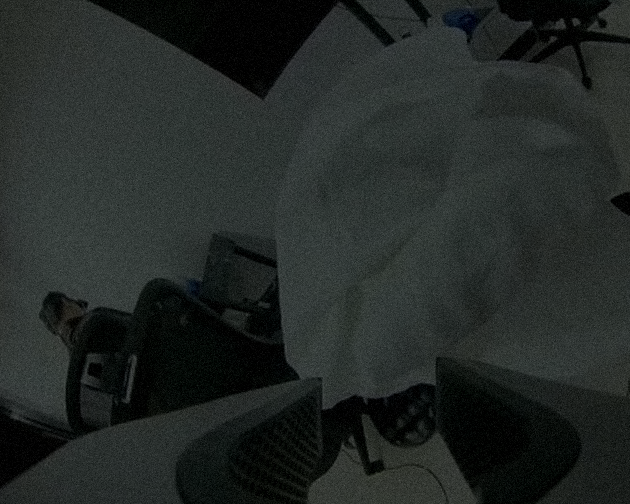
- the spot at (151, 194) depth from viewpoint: 4 ft.
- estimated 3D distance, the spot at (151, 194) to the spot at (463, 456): 5 ft.
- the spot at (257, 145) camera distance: 4 ft.
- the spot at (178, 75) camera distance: 3 ft.
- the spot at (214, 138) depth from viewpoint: 4 ft.
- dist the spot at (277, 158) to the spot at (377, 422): 4 ft.
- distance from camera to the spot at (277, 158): 4 ft.
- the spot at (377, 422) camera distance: 3 ft.
